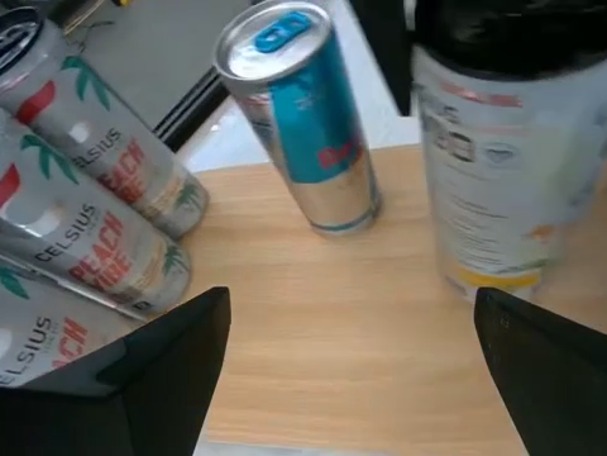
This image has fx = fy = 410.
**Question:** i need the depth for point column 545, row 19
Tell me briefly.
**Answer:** In this image, the depth of point column 545, row 19 is roughly 101 millimeters.

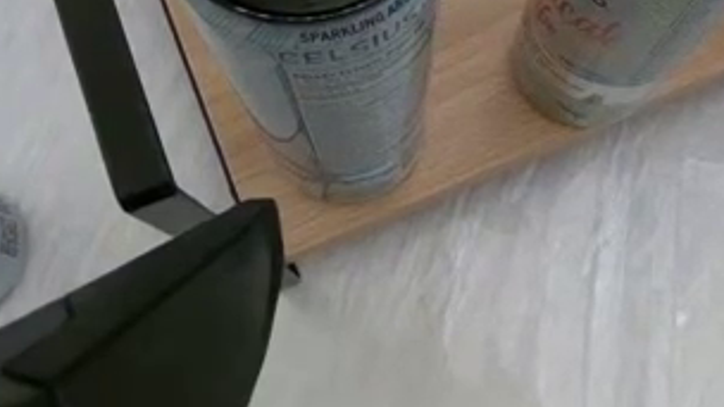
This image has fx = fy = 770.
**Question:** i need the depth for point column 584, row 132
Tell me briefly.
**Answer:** In this image, the depth of point column 584, row 132 is roughly 292 millimeters.

